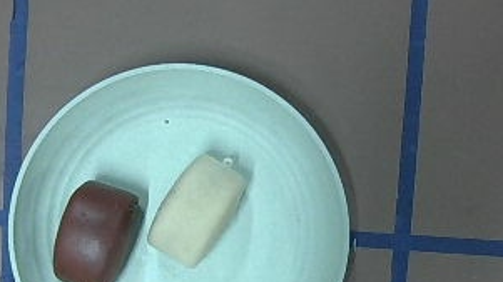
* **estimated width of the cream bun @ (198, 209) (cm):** 3.9
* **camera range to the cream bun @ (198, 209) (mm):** 447
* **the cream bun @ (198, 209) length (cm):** 7.1
